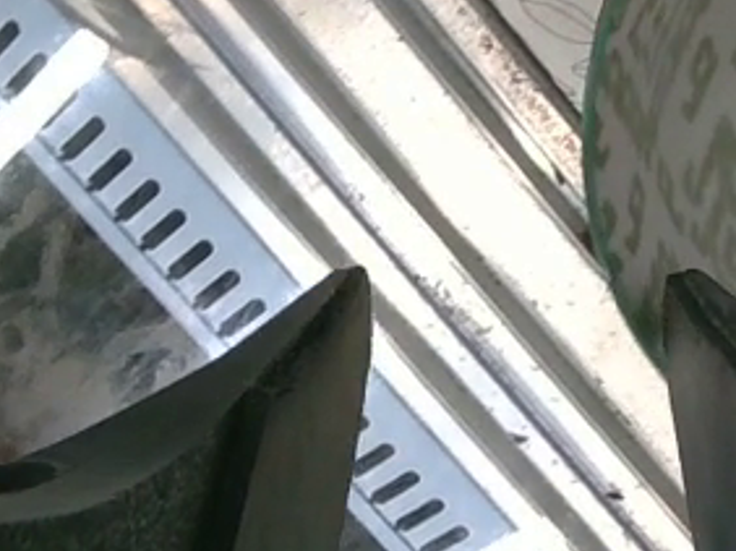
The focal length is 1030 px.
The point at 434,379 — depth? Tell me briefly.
Estimated at 28.4 centimetres.
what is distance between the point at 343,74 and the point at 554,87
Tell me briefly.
~5.3 centimetres
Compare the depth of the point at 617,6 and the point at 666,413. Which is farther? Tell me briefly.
It's the point at 666,413.
